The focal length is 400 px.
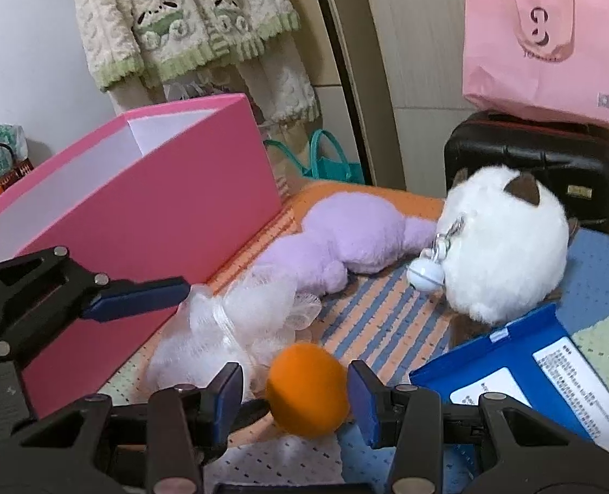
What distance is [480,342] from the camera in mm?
174

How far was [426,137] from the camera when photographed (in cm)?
96.2

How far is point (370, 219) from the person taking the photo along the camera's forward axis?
0.840 ft

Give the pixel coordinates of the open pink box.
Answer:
[148,208]

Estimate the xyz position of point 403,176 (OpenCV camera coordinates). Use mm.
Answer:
(297, -213, 1181)

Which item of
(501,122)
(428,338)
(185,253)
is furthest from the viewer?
(501,122)

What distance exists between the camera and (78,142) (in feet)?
1.239

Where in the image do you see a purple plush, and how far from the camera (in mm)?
(344, 243), 250 mm

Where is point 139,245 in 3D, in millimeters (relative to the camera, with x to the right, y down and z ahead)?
(-107, -3, 248)

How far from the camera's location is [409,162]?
3.411 feet

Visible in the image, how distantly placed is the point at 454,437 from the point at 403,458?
2.9 cm

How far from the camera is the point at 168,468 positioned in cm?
5.8

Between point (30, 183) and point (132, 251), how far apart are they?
0.674ft

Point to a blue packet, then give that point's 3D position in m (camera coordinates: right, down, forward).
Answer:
[543, 376], at (0.104, 0.054, 0.146)

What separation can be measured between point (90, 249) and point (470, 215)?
21.2cm

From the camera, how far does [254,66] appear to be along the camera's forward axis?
1.099 m

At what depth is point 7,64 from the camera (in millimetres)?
1029

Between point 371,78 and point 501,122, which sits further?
point 371,78

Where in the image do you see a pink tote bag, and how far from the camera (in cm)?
(543, 51), 57.2 cm

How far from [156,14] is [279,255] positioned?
2.741 ft

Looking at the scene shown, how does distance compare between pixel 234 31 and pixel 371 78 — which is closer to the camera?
pixel 234 31

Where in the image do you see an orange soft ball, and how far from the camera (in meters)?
(308,395), 0.161 meters

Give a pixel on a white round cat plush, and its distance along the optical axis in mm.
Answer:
[500, 252], 175 mm
